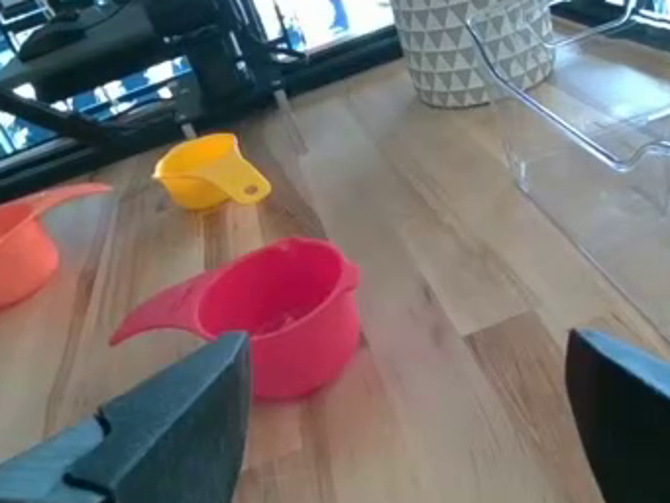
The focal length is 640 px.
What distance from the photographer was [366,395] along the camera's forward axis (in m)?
0.300

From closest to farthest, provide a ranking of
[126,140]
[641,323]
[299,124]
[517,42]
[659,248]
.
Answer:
[641,323], [659,248], [517,42], [299,124], [126,140]

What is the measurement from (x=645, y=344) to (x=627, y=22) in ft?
1.364

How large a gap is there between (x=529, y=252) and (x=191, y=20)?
0.463 meters

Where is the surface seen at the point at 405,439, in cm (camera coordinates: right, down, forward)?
(3.1, 8.0, 27.2)

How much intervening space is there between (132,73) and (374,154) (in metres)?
0.661

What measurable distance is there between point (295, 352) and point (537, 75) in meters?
0.366

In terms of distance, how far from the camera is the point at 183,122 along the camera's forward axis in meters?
0.692

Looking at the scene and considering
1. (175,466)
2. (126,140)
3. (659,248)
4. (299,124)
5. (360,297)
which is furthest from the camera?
(126,140)

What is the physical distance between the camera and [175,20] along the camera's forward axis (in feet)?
2.141

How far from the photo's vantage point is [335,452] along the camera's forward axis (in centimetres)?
27.8

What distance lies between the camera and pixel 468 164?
1.515ft

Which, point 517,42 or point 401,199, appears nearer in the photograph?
point 401,199

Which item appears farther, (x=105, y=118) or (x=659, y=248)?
(x=105, y=118)

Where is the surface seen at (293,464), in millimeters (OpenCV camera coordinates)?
(-18, 94, 280)

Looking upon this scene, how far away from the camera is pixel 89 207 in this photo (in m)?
0.625

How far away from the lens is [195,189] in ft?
1.698

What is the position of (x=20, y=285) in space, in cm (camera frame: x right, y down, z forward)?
(-24.0, 2.6, 49.2)

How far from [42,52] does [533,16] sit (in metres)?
0.893

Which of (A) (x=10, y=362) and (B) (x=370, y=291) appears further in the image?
(A) (x=10, y=362)

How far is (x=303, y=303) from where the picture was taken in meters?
0.345

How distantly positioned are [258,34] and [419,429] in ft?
1.859

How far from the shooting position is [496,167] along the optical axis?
0.443 metres
